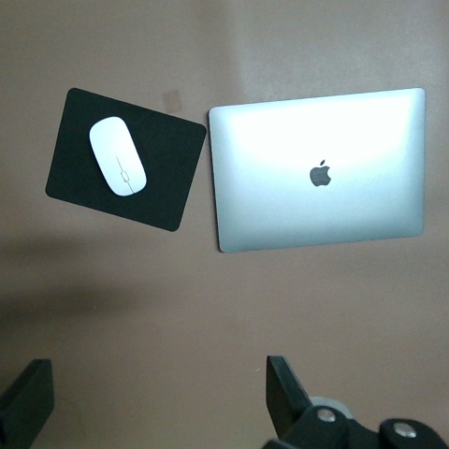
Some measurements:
remaining stroke from the gripper tips to the laptop lid: 36.8 centimeters
lateral and vertical TCP move to the laptop lid: right: 21.4 centimeters; up: 11.4 centimeters
